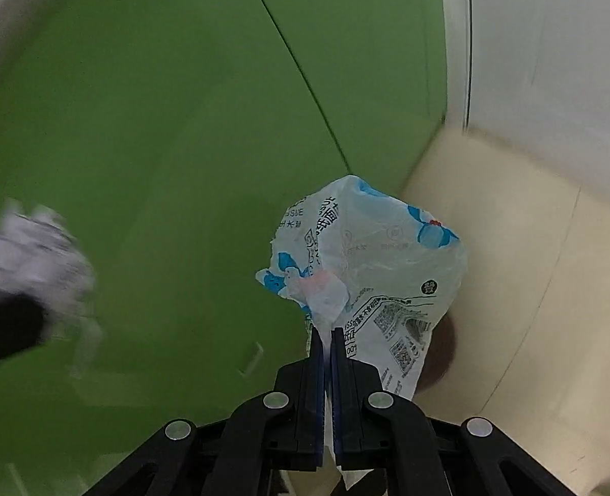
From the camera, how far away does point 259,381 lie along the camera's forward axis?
0.666 meters

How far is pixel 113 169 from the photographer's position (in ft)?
0.674

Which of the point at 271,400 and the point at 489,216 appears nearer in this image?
the point at 271,400

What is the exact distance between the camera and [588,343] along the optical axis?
1.646 ft

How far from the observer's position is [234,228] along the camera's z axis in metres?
0.361

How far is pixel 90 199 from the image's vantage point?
0.656 ft

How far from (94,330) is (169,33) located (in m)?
0.271

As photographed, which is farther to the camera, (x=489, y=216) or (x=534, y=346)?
(x=489, y=216)

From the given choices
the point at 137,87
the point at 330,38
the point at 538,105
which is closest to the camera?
the point at 137,87

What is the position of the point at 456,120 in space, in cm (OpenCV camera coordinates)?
(43.1, -37.4, 77.4)

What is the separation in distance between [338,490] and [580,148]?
1025mm

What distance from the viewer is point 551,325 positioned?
55.9 cm

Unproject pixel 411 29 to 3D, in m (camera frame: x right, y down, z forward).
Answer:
(0.173, -0.380, 0.419)

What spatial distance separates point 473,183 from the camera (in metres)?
0.734

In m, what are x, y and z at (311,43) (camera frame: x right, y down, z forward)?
(0.004, -0.227, 0.293)

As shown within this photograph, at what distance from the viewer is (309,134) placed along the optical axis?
38.1 centimetres

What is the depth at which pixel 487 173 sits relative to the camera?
72.8 centimetres

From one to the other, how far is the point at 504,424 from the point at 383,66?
2.561 feet

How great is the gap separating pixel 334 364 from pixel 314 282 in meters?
0.041

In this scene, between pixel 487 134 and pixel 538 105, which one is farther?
pixel 487 134

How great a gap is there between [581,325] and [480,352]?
290mm

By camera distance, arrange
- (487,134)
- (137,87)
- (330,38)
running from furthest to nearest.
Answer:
(487,134), (330,38), (137,87)

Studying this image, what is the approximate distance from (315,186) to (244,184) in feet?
0.463
